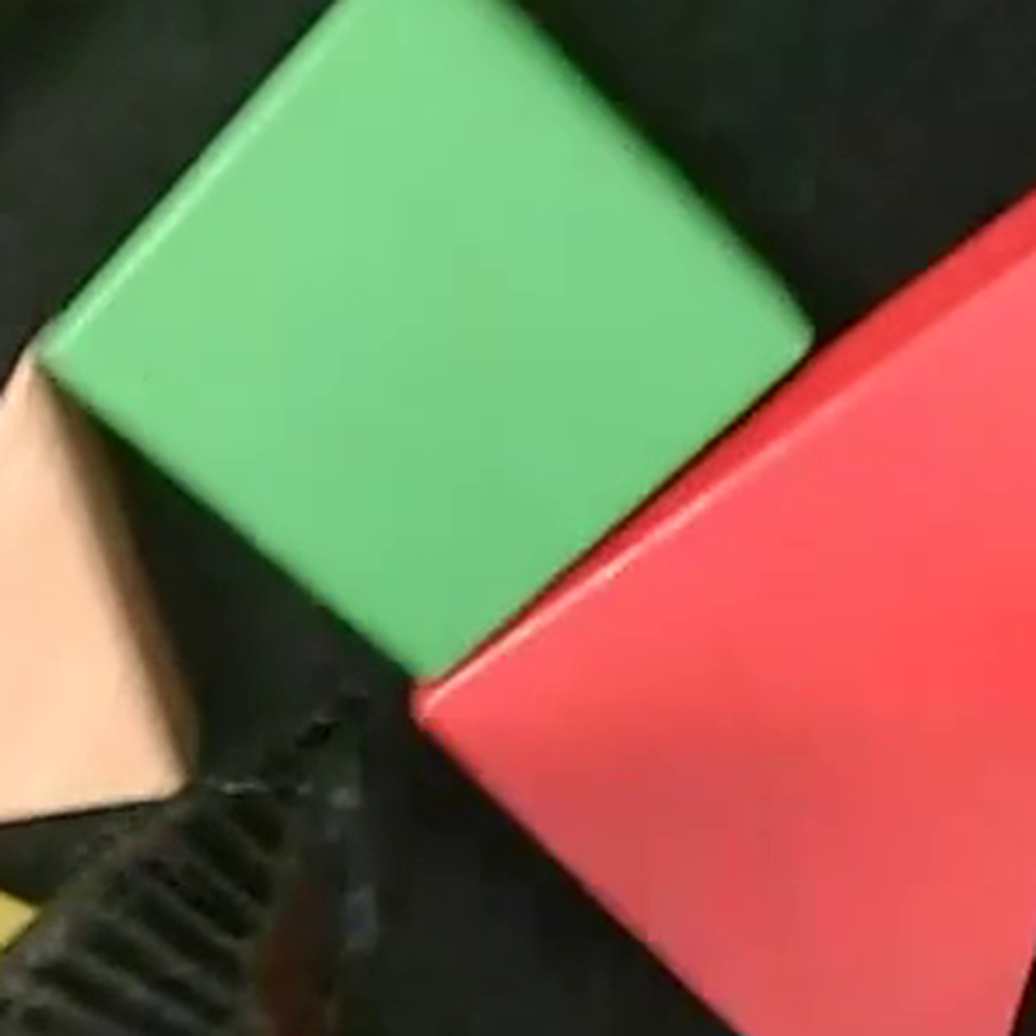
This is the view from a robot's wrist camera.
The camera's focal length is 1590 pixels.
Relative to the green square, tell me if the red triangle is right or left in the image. right
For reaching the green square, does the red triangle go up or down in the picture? up
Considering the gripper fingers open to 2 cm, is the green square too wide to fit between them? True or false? True
